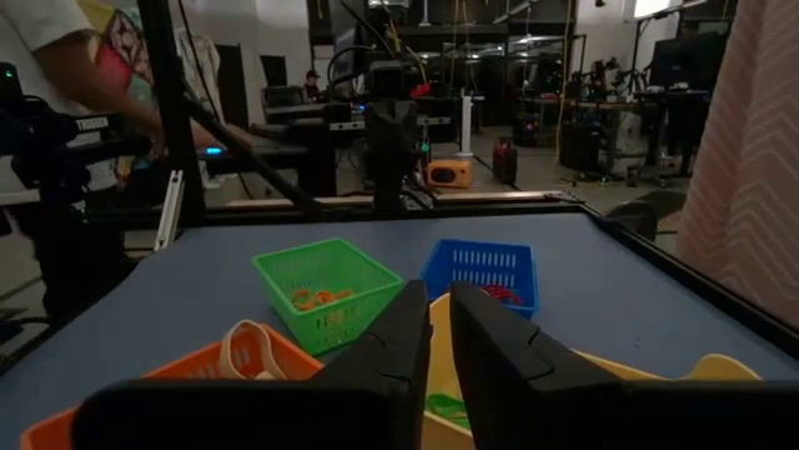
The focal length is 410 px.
For the tool tip to get to the yellow basket at pixel 717,368, move it 18 centimetres to the right, 11 centimetres down and 10 centimetres forward.
The approach depth from the fingertips to the green basket at pixel 322,266 is about 35 centimetres.
The blue basket at pixel 481,263 is positioned to the gripper's right.
The forward offset of the blue basket at pixel 481,263 from the gripper's fingertips along the approach axis is 35 centimetres.
To aim the arm at the orange basket at pixel 292,361, jog it 9 centimetres to the left and 14 centimetres down.
The arm's lateral step to align the jaws with the green basket at pixel 322,266 is 11 centimetres to the left.
